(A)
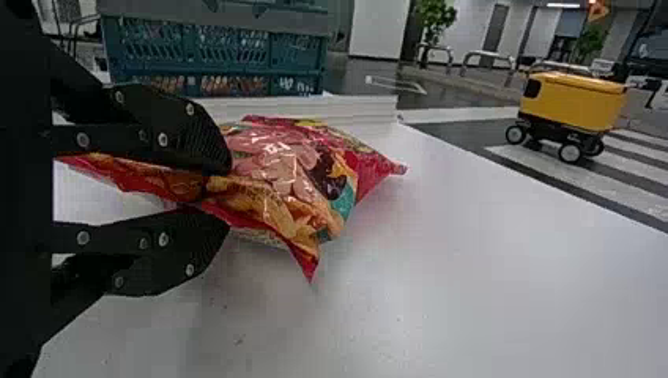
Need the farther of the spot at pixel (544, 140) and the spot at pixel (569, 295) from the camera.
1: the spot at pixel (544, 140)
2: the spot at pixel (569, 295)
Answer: 1
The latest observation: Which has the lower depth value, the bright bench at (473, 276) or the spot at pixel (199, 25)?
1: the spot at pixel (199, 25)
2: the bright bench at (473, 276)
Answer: 2
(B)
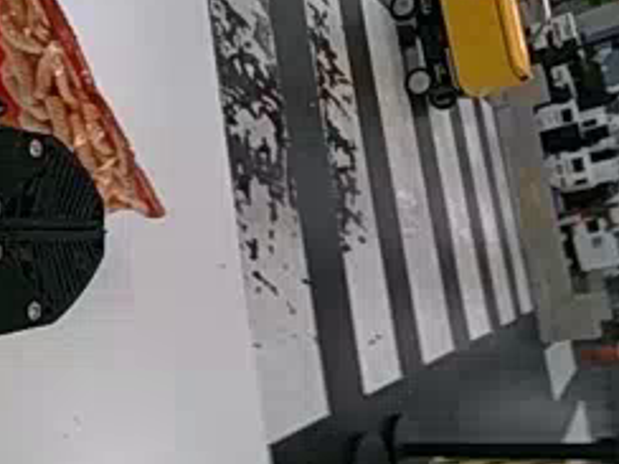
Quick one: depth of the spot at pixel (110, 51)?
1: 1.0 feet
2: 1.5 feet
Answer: 2
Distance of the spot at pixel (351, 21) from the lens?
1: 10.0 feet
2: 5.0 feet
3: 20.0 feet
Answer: 1
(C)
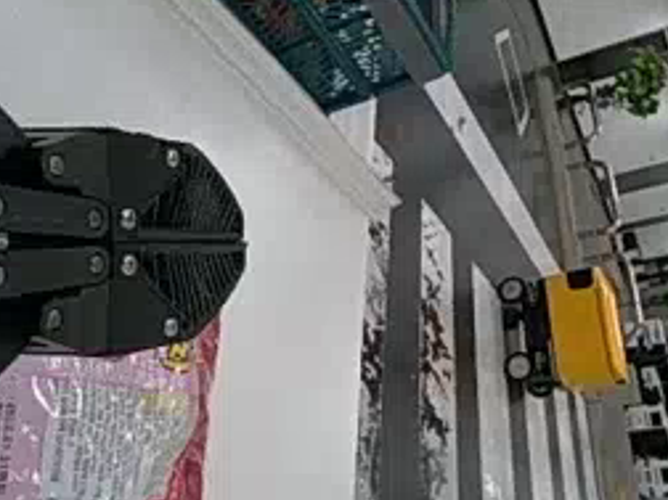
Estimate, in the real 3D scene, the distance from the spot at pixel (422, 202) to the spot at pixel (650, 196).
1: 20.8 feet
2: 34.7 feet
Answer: 2
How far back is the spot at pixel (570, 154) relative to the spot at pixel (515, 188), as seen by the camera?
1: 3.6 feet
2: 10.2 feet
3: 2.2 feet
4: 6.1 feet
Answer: 2
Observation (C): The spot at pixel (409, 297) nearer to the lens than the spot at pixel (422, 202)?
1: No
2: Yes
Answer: 2
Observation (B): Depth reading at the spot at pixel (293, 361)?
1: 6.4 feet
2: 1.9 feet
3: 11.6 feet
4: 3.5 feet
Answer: 1
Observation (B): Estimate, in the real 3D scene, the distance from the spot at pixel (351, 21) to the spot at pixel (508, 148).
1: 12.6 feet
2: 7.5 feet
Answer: 1
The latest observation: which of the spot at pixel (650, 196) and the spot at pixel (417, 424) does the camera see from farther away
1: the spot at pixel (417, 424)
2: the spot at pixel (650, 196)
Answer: 2
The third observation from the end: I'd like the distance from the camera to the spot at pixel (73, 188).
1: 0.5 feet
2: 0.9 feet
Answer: 2
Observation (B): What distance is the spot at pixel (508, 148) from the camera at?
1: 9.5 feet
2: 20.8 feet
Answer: 2
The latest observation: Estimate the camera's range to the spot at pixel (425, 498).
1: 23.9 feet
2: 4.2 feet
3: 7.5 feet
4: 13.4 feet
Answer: 3
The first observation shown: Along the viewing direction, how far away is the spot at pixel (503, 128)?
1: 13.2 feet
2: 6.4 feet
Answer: 1
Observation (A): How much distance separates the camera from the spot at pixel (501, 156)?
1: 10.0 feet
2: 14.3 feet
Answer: 1
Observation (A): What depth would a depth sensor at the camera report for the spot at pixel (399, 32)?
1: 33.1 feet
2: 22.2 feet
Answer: 1
